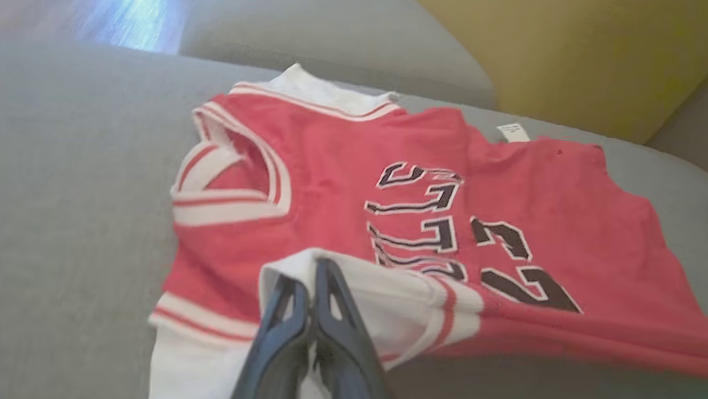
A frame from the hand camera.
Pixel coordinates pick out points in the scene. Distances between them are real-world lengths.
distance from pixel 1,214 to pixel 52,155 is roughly 5.9 centimetres
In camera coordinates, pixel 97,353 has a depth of 16.1 centimetres.
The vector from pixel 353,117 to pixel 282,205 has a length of 15.4 centimetres.
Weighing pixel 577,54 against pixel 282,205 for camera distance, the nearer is pixel 282,205.
